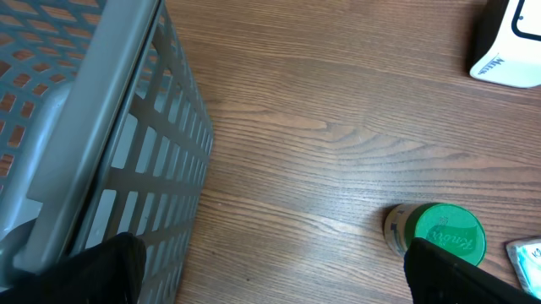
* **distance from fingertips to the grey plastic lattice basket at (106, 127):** 7 centimeters
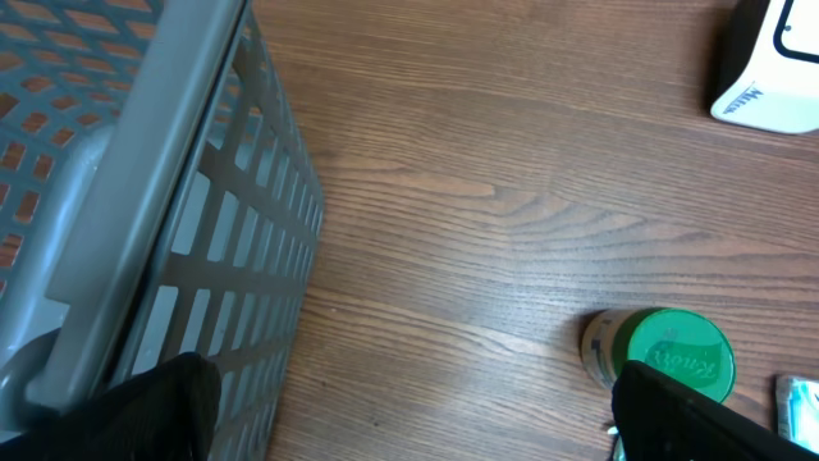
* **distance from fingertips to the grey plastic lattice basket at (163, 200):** 7 centimeters
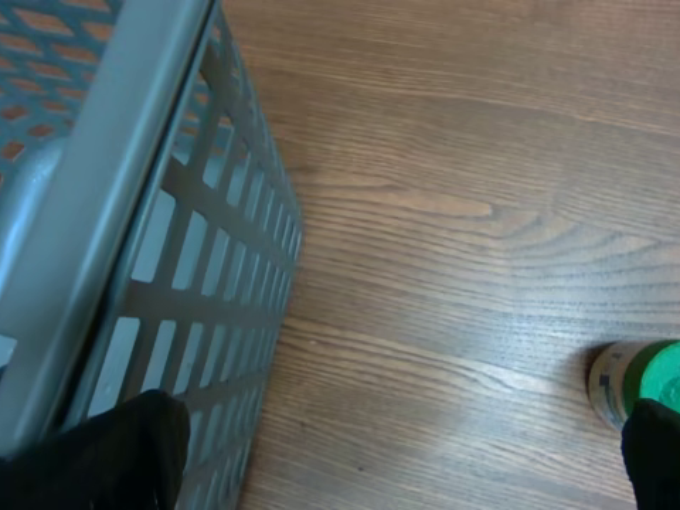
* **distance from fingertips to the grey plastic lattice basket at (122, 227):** 6 centimeters
